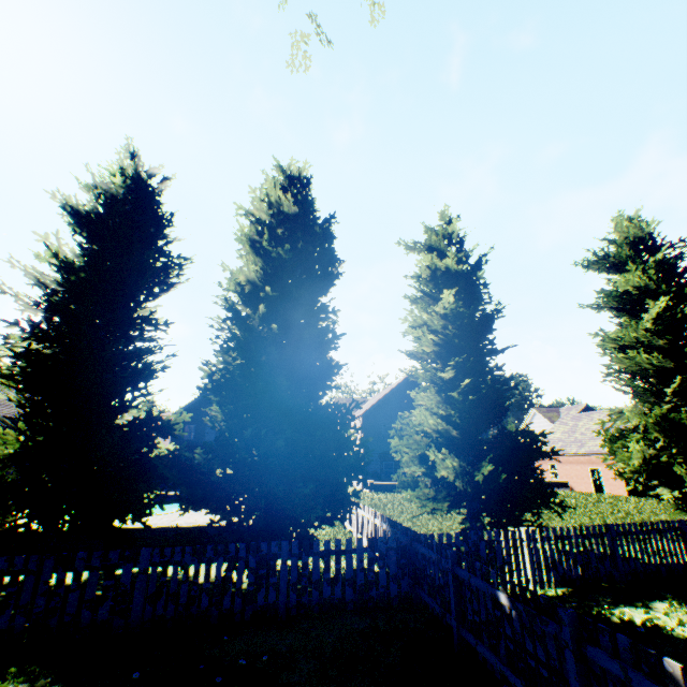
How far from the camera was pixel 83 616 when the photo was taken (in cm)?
573

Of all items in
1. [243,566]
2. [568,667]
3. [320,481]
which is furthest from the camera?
[320,481]

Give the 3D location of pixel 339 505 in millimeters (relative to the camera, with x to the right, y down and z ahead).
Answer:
(-90, 3887, 8266)

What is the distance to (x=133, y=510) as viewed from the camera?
316 inches

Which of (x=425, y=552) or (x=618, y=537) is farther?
(x=618, y=537)

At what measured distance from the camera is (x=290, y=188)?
38.5 ft

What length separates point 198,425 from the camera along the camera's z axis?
34781mm

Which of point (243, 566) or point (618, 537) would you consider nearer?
point (243, 566)

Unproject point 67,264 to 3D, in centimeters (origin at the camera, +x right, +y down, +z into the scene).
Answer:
(-705, -201, 877)

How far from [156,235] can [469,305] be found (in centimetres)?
1080

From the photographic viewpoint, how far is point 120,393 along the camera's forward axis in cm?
884

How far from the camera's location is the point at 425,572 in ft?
21.9

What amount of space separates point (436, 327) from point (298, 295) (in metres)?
5.03

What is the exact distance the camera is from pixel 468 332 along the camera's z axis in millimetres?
11594

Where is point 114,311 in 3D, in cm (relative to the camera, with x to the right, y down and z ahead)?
(-652, -90, 977)

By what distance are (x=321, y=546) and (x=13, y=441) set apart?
9299mm

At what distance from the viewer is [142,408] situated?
1044 centimetres

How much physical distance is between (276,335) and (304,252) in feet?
8.39

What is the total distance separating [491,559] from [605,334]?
39.4 feet

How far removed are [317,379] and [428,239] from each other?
792 cm

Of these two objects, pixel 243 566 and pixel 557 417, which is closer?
pixel 243 566

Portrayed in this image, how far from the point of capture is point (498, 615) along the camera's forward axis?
448 cm

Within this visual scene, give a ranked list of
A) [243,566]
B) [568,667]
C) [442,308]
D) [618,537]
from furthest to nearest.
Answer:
[442,308] > [618,537] > [243,566] > [568,667]
